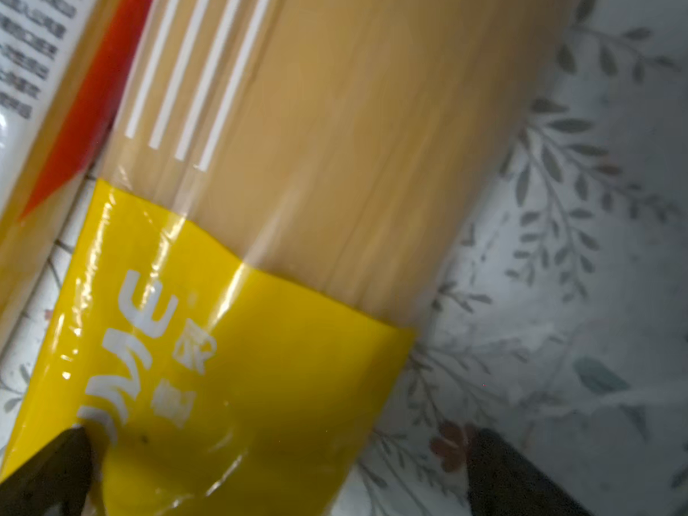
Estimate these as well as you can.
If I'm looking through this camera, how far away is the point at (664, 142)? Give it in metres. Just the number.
0.100
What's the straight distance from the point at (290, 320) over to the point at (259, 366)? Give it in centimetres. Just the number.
1.1
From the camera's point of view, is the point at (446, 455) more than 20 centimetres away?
No
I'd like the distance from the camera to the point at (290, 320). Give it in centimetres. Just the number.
7.9
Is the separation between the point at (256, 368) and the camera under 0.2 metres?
Yes
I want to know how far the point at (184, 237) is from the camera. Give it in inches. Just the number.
2.9
